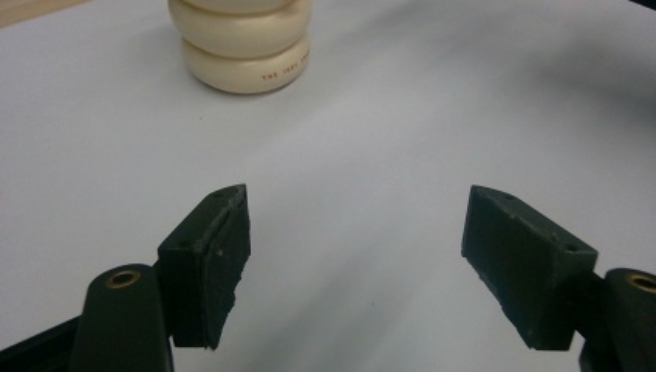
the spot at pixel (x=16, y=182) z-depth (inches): 8.0
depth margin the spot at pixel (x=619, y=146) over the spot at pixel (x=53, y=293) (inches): 4.2
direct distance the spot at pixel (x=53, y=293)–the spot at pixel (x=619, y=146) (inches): 15.9
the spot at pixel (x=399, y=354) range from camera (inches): 6.6
